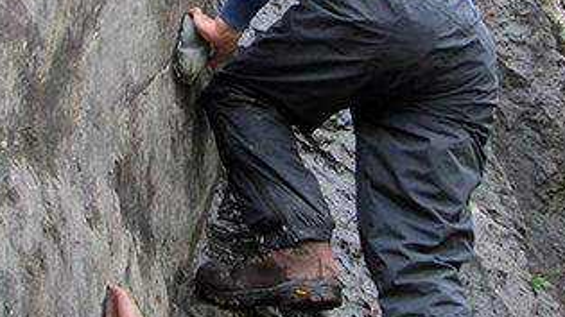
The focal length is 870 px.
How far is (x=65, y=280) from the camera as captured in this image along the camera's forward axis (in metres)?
1.73

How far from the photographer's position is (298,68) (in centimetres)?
244

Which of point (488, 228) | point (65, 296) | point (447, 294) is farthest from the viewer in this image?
point (488, 228)

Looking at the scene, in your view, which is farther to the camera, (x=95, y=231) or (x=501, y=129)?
(x=501, y=129)

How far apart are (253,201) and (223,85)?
0.36 m

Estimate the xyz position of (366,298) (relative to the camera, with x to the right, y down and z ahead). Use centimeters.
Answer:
(26, 43, 280)

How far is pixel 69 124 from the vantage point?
187cm

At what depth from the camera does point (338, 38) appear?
2.35 meters

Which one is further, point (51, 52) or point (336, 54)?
point (336, 54)

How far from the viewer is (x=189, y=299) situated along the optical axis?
2508 mm

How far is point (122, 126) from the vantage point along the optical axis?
2.18 m

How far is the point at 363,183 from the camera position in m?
2.39

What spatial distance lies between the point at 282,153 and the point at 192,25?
18.4 inches

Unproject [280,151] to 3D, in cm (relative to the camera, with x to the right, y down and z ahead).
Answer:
(-1, -2, 250)

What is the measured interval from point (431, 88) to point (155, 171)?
0.78m

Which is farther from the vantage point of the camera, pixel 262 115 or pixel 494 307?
pixel 494 307

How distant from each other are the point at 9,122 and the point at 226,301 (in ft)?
3.39

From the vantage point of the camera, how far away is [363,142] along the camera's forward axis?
2446 millimetres

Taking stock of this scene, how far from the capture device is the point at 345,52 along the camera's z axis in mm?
2352

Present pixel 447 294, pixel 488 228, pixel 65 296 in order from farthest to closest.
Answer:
pixel 488 228
pixel 447 294
pixel 65 296

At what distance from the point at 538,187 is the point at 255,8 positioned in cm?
186

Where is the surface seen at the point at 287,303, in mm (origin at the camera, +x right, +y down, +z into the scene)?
(11, 398, 2444)

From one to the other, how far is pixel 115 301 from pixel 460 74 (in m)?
1.12
